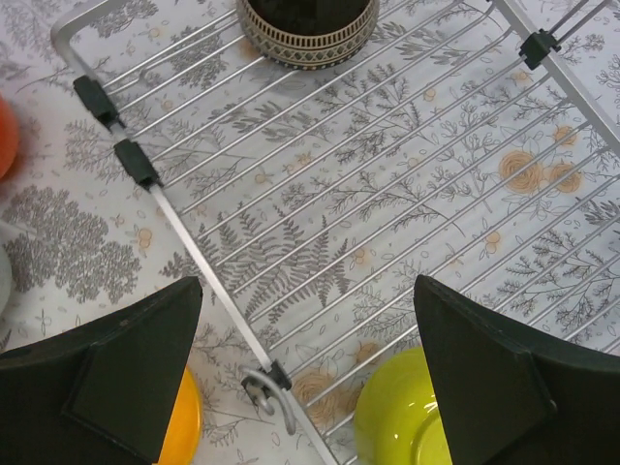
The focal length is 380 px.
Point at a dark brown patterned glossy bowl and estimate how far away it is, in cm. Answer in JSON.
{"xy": [304, 34], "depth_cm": 26.4}
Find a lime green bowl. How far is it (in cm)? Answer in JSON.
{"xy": [397, 423], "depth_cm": 22.0}
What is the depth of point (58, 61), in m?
0.340
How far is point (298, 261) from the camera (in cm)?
32.0
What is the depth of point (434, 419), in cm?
21.4
